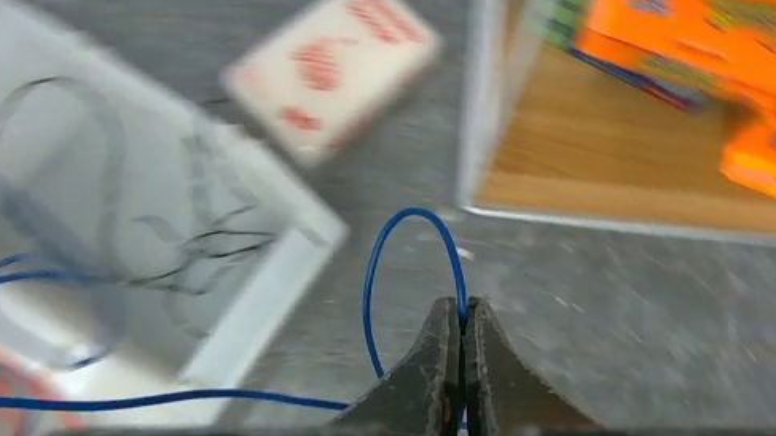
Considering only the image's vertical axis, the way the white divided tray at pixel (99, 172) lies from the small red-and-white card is down.
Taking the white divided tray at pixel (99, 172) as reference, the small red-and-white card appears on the right side in the photo.
